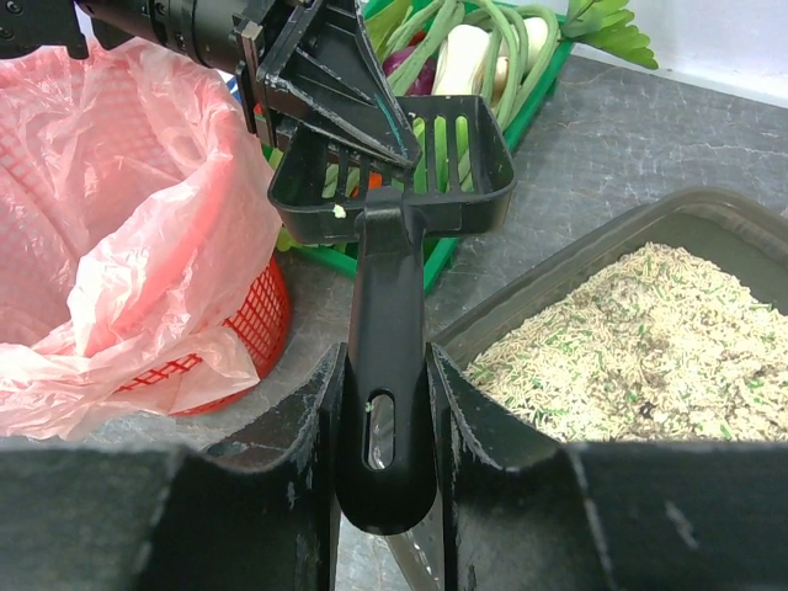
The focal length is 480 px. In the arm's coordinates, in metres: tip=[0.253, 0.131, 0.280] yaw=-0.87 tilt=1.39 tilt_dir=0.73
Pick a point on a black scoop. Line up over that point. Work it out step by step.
Black scoop: pixel (384, 271)
Where the gripper would land: (384, 355)
Offset right in the image ~ 0.001 m
Offset up in the image ~ 0.028 m
Image right, in the arm's axes = (cos(yaw), sin(yaw)) = (cos(-0.87), sin(-0.87)) = (0.645, -0.764)
Image up, in the arm's axes = (-sin(yaw), cos(yaw)) = (0.764, 0.645)
Move = offset right * image right + offset up * image up = 0.001 * (0.645, -0.764) + 0.028 * (0.764, 0.645) = (0.022, 0.017) m
New position = tip + move = (0.253, 0.131) + (0.022, 0.017) = (0.275, 0.148) m
Length of the move = sqrt(0.022**2 + 0.017**2) = 0.028 m
Lined up before the move (within 0.02 m)? 0.028 >= 0.02, so no
